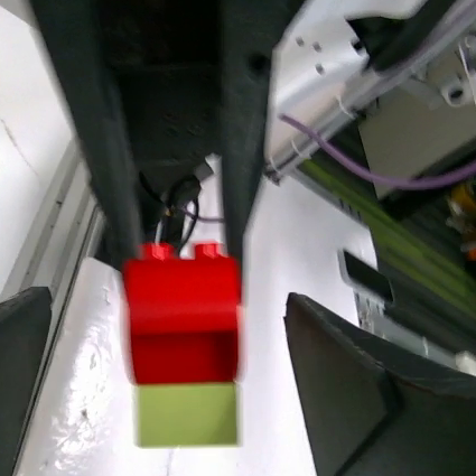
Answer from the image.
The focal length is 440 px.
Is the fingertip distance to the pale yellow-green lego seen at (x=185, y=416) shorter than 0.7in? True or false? false
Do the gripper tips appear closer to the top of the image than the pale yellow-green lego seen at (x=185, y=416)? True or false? true
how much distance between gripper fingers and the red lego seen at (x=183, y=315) about 2.9cm
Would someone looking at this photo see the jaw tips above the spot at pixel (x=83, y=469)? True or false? true
